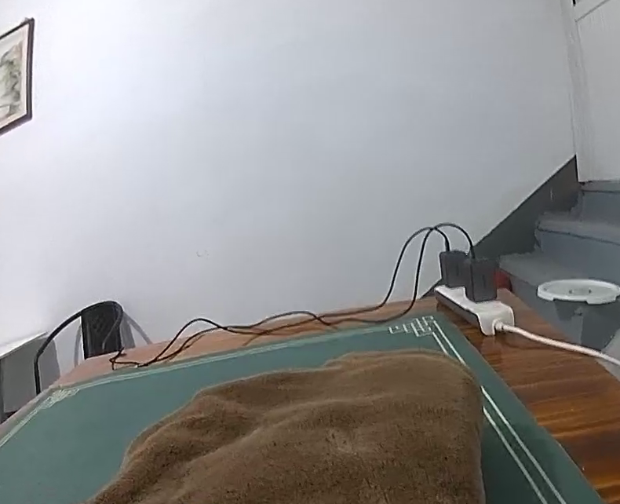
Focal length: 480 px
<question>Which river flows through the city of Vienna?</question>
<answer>The Danube flows through Vienna.</answer>
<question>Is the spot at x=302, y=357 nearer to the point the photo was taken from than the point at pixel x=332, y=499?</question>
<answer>nope</answer>
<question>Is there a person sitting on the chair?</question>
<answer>No, the chair is unoccupied.</answer>
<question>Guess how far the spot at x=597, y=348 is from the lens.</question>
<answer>around 1.39 metres</answer>
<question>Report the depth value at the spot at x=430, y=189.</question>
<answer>around 2.27 metres</answer>
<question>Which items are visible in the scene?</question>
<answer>The scene includes a brown cloth, a green mat, a wooden table, a power strip with two black adapters and cables, a dark chair, a round white lid, stairs and part of a framed picture.</answer>
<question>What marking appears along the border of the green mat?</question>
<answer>The border bears pale lines with a geometric design at the corner.</answer>
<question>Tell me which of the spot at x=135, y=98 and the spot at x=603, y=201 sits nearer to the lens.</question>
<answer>the spot at x=603, y=201</answer>
